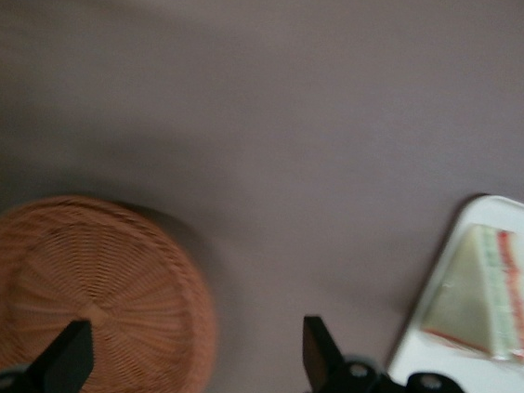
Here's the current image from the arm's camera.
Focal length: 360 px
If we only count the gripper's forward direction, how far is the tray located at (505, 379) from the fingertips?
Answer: Roughly 23.7 cm.
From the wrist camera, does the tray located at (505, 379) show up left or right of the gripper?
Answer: Right, that's it.
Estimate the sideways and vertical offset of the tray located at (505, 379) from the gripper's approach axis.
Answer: Shift 32.4 cm right and 20.3 cm down.
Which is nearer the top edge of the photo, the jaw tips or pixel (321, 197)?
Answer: Pixel (321, 197) is nearer the top of the photo than the jaw tips.
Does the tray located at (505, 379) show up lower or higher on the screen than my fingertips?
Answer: In the frame, the tray located at (505, 379) appears lower than the fingertips.
